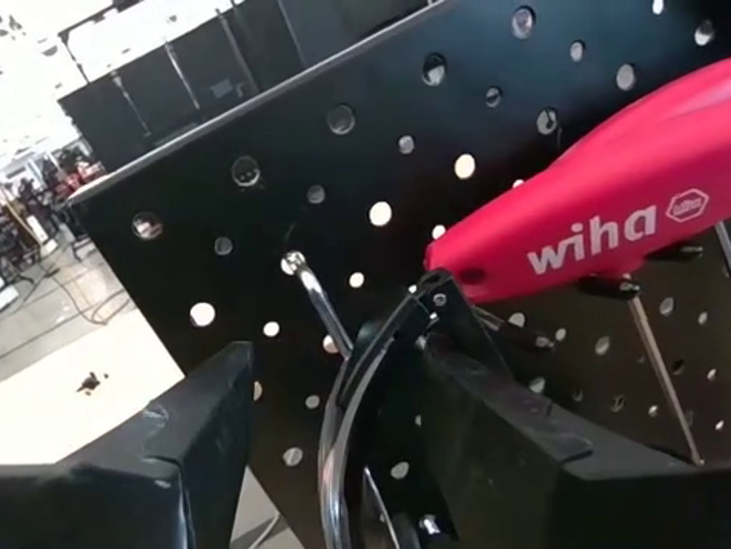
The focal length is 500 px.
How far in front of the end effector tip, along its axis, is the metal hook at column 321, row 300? around 2.3 centimeters
